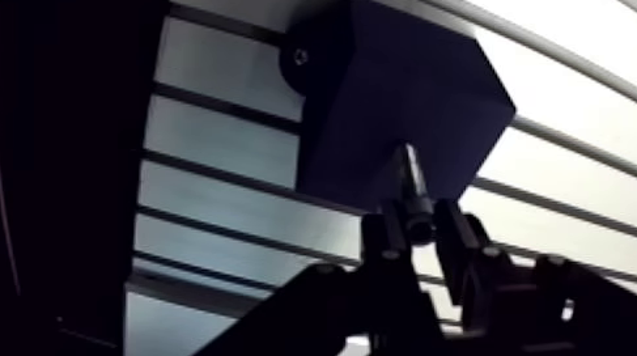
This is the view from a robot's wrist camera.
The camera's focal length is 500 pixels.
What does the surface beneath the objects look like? It is a pale, light-grey surface with long parallel grooves.
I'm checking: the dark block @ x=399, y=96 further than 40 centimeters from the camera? No.
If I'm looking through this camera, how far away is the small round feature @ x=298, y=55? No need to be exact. Approx. 25 centimeters.
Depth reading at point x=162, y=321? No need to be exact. Approx. 40 centimeters.
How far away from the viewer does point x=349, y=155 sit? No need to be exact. Approx. 21 centimeters.
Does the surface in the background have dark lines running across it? Yes, several dark lines.
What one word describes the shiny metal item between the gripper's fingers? Rod
